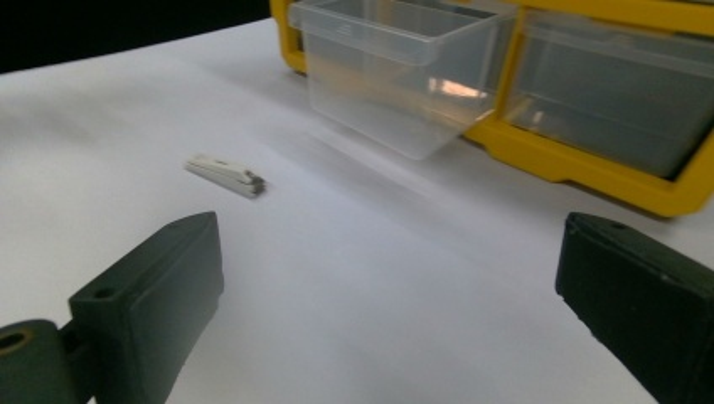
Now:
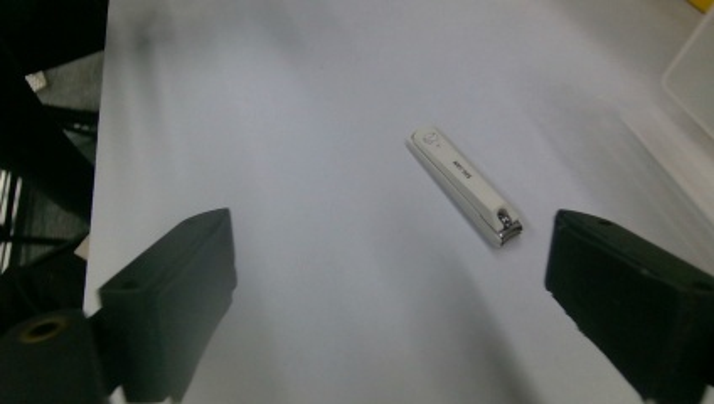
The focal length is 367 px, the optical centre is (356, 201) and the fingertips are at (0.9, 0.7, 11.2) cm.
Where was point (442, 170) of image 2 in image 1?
[208, 168]
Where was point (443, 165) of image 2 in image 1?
[209, 164]
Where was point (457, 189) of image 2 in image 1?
[220, 173]
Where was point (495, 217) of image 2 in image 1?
[245, 176]
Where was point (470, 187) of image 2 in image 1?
[227, 167]
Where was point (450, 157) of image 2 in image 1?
[213, 159]
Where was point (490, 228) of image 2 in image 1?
[244, 183]
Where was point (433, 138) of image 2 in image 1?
[201, 156]
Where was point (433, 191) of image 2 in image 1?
[207, 183]
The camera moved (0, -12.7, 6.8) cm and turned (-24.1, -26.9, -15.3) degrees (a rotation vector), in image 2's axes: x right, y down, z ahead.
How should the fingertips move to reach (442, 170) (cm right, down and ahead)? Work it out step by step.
Same point in image 1: (208, 168)
Lens distortion: small
Corrected for the turn = (208, 168) rotated by (24.1, 26.9, 15.3) degrees = (418, -16)
Shift in y = -16 − 170 = -186 px
Pixels from centre = -16 − 201 = -217 px
Depth = (focal length × move down − pixels from centre × move ahead) / shift = (367 × (-12.7) − (-217) × 6.8) / (-186) = (-4660.9 − (-1475.6)) / (-186) = -3185.3 / (-186) = 17.1 cm
Right of the camera = (x − centre x) × depth / focal length = (442 − 356) × 17.1 / 367 = 4.0 cm
Down from the camera = (y − centre y) × depth / focal length = (170 − 201) × 17.1 / 367 = -1.4 cm
From the fingertips = (right, down, depth) − fingertips = (4.0, -1.4, 17.1) − (0.9, 0.7, 11.2) = (3.1, -2.1, 5.9) cm
Would closing now pinch that exact spot? no
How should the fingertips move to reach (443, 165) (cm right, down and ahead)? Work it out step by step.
Same point in image 1: (209, 164)
Lens distortion: small
Corrected for the turn = (209, 164) rotated by (24.1, 26.9, 15.3) degrees = (420, -21)
Shift in y = -21 − 165 = -186 px
Pixels from centre = -21 − 201 = -222 px
Depth = (focal length × move down − pixels from centre × move ahead) / shift = (367 × (-12.7) − (-222) × 6.8) / (-186) = (-4660.9 − (-1509.6)) / (-186) = -3151.3 / (-186) = 16.9 cm
Right of the camera = (x − centre x) × depth / focal length = (443 − 356) × 16.9 / 367 = 4.0 cm
Down from the camera = (y − centre y) × depth / focal length = (165 − 201) × 16.9 / 367 = -1.7 cm
From the fingertips = (right, down, depth) − fingertips = (4.0, -1.7, 16.9) − (0.9, 0.7, 11.2) = (3.1, -2.4, 5.7) cm
Would closing now pinch that exact spot? no
